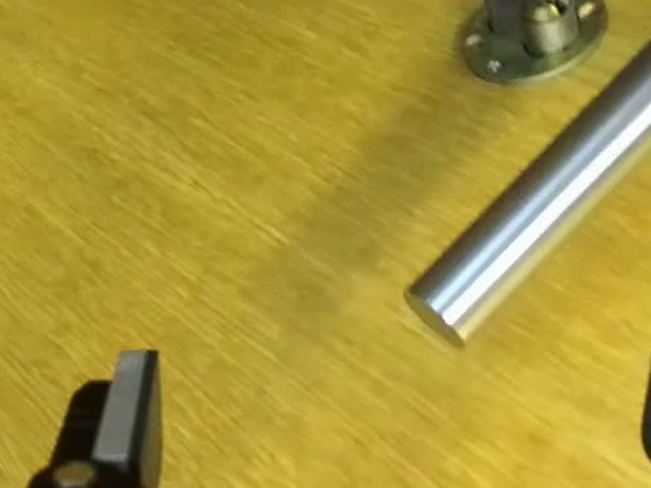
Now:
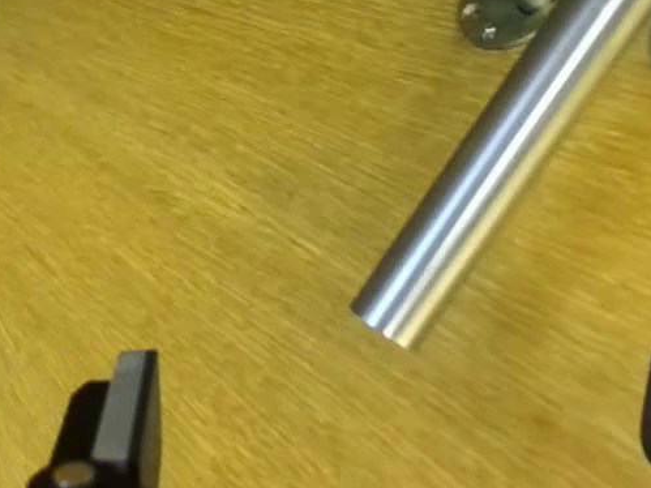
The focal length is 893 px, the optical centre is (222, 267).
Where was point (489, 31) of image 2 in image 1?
[493, 65]
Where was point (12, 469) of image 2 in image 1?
out of view
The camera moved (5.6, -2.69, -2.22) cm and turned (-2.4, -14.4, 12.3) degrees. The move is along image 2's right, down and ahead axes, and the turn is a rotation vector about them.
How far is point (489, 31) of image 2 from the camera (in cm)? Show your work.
In image 1: (493, 65)
Lens distortion: small
Without the rotation = (493, 65) rotated by (2.4, 14.4, -12.3) degrees = (705, -86)
Shift in x = 705 - 489 = 216 px
Pixels from centre = 705 - 222 = 483 px
Depth = (focal length × move right - pixels from centre × move ahead) / shift = (893 × 5.6 - 483 × (-2.22)) / 216 = (5000.8 - (-1072.26)) / 216 = 6073.06 / 216 = 28.1 cm
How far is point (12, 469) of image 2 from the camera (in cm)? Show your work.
In image 1: out of view, so can't triangulate
Estimated depth ≈ 38.0 cm
